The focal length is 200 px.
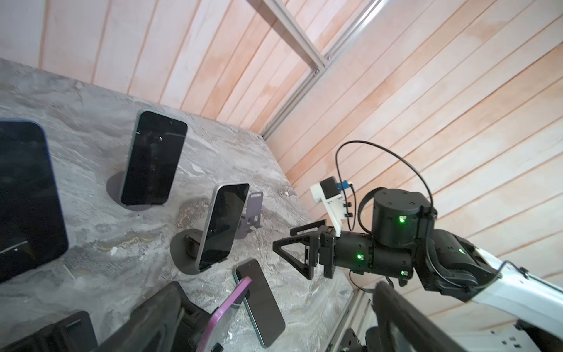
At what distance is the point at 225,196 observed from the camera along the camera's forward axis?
0.953 ft

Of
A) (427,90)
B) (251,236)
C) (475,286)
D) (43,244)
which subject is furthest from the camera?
(427,90)

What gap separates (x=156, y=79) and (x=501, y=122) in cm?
90.5

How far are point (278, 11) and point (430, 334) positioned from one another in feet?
2.041

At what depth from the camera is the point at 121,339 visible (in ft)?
0.209

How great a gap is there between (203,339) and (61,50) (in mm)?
535

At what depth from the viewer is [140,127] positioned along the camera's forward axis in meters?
0.267

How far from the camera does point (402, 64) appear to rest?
639 millimetres

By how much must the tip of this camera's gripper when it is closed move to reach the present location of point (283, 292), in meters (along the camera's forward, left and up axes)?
(0.363, -0.015, -0.193)

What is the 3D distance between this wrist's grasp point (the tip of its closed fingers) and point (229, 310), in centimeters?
15.4

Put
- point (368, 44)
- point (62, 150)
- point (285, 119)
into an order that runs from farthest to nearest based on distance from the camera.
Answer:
point (285, 119), point (368, 44), point (62, 150)

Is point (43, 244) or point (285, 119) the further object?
point (285, 119)

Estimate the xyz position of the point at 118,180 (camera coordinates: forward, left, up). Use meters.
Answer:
(0.345, 0.276, -0.001)

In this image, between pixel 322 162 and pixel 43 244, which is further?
pixel 322 162

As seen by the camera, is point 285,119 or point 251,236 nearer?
point 251,236

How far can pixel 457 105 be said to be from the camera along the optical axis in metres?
0.569

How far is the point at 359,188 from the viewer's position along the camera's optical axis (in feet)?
2.377

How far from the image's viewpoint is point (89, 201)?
0.299 metres

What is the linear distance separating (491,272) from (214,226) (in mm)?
374

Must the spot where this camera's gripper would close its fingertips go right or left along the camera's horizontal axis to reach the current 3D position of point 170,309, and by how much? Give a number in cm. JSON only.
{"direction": "left", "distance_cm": 4.6}

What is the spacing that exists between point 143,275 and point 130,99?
392 millimetres

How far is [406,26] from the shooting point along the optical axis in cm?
62.8

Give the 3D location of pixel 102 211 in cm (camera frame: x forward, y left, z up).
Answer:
(30.5, 26.9, -4.5)

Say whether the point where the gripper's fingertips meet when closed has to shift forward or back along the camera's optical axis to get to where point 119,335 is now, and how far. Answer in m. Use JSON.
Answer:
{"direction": "back", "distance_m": 0.030}

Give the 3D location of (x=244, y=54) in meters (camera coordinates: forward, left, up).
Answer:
(0.583, 0.095, 0.347)

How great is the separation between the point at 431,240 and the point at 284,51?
25.11 inches

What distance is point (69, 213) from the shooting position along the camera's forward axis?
0.903 feet
